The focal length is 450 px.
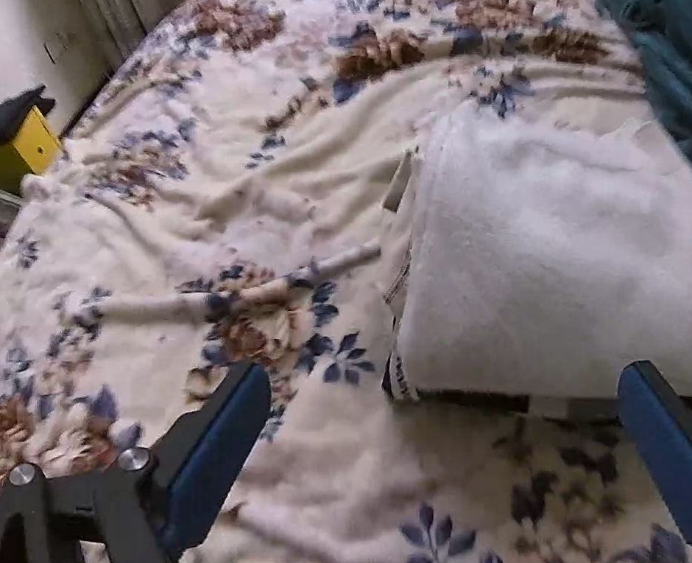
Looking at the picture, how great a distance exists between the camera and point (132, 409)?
0.38 metres

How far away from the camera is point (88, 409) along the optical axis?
384 mm

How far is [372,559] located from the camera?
286 millimetres

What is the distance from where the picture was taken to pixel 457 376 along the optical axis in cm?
27.9
